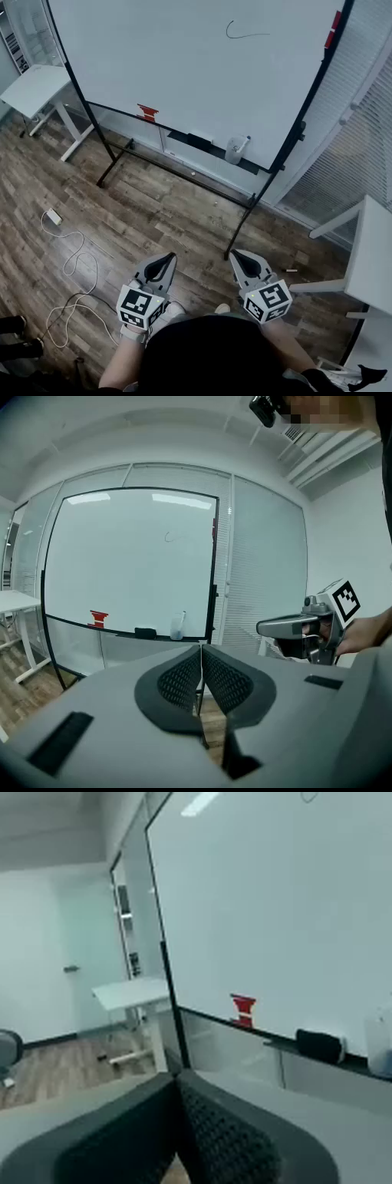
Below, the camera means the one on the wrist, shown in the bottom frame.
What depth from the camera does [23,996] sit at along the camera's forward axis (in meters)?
3.407

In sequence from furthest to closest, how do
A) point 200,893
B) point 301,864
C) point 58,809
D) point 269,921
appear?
1. point 58,809
2. point 200,893
3. point 269,921
4. point 301,864

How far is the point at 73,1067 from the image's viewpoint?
2.852 meters

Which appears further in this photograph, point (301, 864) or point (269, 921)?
point (269, 921)

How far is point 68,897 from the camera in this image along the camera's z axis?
3451 mm

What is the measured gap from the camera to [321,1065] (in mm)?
1044

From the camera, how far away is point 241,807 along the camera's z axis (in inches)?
24.92

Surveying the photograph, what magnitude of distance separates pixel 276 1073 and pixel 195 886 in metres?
0.925

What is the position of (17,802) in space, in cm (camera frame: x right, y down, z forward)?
(-234.3, -231.8, 275.9)

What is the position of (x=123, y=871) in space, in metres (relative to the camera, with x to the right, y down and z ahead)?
(-0.845, -1.342, 3.028)

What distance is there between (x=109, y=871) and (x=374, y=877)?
3.817m

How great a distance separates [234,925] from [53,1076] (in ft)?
8.721

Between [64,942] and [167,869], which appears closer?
[167,869]

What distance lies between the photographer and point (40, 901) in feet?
10.899

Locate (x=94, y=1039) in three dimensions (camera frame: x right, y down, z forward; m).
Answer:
(-1.324, 0.701, 3.632)

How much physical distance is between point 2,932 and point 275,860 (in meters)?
3.772

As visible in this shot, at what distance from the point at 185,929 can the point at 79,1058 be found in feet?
8.470

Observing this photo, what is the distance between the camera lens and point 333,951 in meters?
0.533

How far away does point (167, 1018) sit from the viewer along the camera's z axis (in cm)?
260.8

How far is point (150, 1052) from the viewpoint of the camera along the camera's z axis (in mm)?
2839

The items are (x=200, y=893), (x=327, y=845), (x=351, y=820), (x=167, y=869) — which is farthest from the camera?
(x=167, y=869)

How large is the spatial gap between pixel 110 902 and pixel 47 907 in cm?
86.6

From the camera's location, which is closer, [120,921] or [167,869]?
[167,869]
